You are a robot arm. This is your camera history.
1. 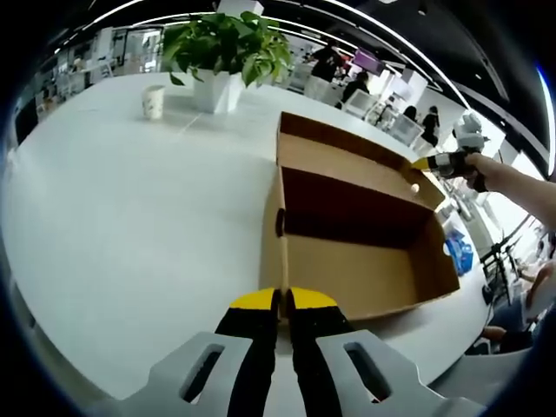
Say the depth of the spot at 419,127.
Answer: Estimated at 84.9 inches.
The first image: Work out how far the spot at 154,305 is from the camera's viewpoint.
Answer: About 5.4 inches from the camera.
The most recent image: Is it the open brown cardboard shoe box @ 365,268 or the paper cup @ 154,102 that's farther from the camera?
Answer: I'd go with the paper cup.
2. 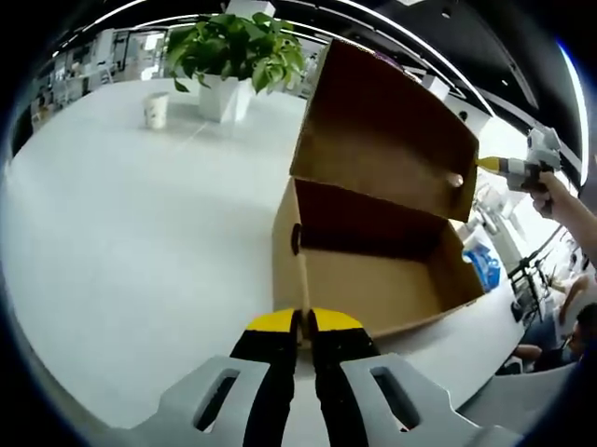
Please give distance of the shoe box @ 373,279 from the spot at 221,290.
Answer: About 7.2 inches apart.
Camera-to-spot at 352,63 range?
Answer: Depth: 5.9 inches.
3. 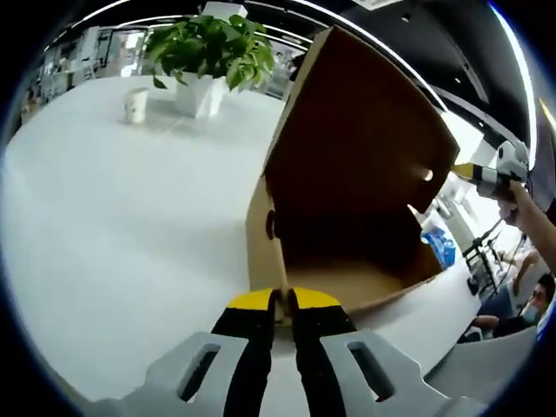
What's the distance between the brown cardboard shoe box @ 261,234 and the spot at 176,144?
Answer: 11.5 inches or so.
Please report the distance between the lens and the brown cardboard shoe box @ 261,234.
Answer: Roughly 6.4 inches from the viewpoint.
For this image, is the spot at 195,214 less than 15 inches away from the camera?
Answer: Yes.
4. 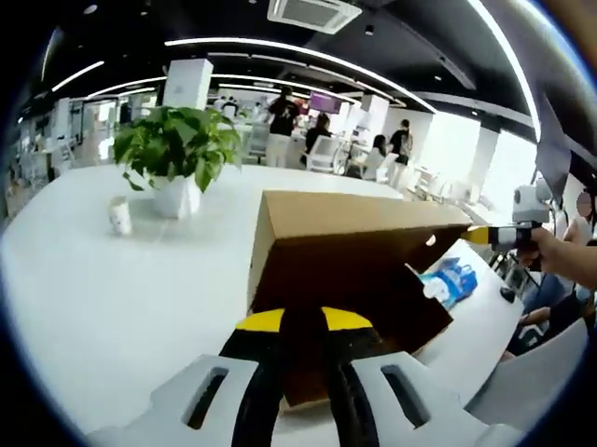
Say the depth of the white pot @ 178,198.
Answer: It's roughly 17.0 inches from the lens.
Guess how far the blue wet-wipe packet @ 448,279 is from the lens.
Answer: Roughly 16.0 inches from the viewpoint.
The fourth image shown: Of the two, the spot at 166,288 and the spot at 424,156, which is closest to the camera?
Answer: the spot at 166,288
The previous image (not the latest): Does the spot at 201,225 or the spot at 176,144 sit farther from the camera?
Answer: Probably the spot at 176,144.
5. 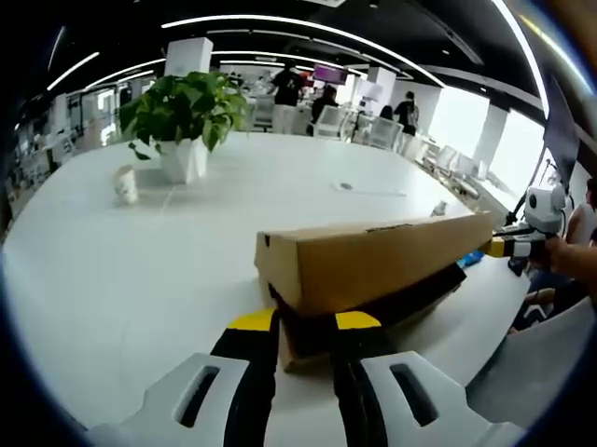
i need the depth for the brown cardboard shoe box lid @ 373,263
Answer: Close to 4.1 inches.
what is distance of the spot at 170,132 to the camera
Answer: It's 13.0 inches away.
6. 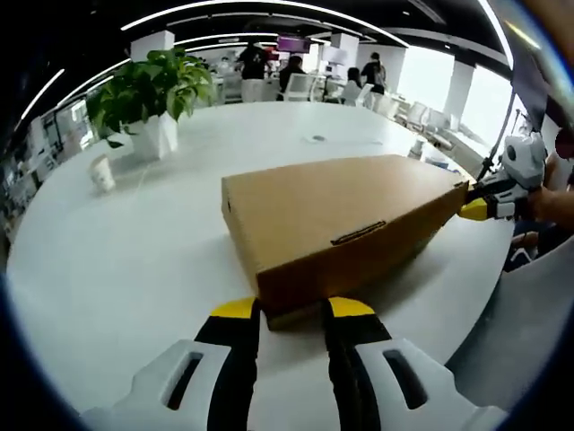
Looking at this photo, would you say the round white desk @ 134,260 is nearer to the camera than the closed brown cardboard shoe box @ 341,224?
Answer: No.
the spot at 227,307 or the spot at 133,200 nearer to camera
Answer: The closer one is the spot at 227,307.
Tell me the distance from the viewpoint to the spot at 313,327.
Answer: About 7.0 inches.
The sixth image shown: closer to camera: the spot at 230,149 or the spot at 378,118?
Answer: I'd say the spot at 230,149.
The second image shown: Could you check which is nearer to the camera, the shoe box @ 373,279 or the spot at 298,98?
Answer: The closer one is the shoe box @ 373,279.
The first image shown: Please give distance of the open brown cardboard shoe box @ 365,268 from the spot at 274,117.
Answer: The distance is about 19.1 inches.
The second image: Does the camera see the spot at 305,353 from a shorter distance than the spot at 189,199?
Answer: Yes.
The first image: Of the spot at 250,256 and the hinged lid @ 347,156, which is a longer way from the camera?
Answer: The farther one is the hinged lid @ 347,156.
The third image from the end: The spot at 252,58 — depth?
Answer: It's roughly 152.9 inches from the lens.
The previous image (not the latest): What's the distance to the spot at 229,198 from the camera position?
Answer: Maybe 17.2 inches.
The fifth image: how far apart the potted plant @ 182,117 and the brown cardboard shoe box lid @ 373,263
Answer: Close to 17.8 inches.
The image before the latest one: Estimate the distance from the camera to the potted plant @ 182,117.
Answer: 12.7 inches.
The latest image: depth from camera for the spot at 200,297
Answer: About 7.4 inches.
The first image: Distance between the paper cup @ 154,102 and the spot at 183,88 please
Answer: Around 13.2 inches.
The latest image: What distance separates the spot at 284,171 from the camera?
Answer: Maybe 7.3 inches.
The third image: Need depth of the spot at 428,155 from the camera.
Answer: Approximately 8.6 inches.
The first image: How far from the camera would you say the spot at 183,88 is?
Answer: That's 21.5 inches.
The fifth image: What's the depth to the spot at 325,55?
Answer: It's roughly 190.3 inches from the lens.
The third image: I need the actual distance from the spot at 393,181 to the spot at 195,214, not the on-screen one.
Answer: approx 11.6 inches
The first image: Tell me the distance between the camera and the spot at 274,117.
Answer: That's 20.4 inches.
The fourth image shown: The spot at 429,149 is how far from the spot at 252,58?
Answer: Approximately 222.7 inches.
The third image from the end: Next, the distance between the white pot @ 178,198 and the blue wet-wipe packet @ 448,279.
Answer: Around 29.2 inches, point to point.
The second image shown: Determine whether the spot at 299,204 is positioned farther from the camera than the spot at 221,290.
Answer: Yes.
